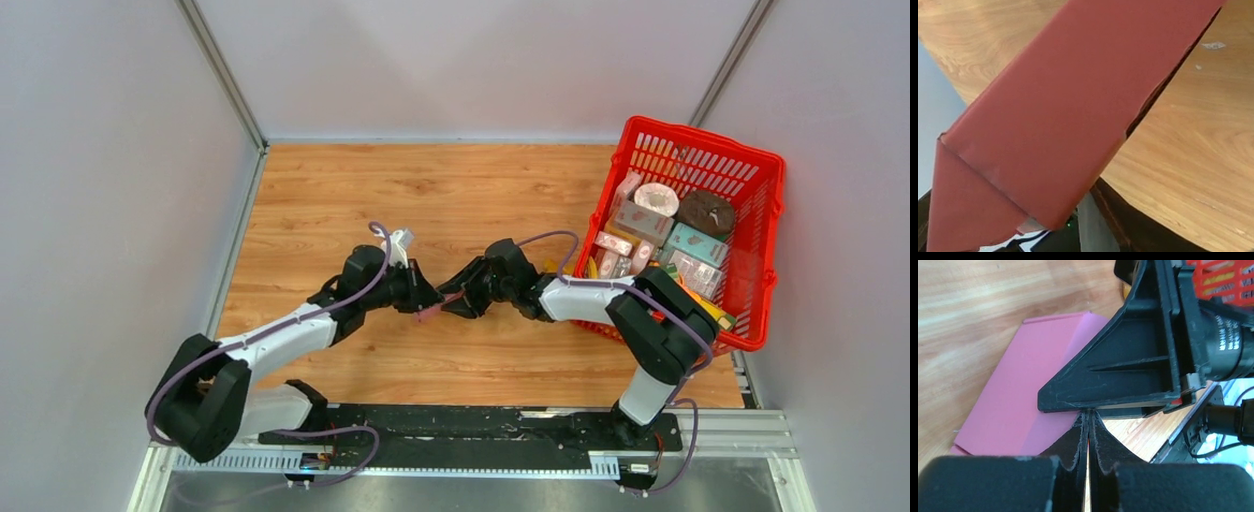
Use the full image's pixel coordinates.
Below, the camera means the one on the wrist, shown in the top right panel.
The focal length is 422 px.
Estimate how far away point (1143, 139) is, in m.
0.21
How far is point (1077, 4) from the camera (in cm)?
9.4
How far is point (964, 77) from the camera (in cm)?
50.1
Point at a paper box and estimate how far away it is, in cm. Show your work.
Pixel: (1103, 81)
Edge pixels: (1036, 37), (1132, 125)
Apparent span = √((1132 − 1036)² + (125 − 37)²) = 130 px
Actual span ≈ 2.9 cm
Depth = focal length × actual span ÷ apparent span = 422 × 2.9 ÷ 130 = 9.4 cm
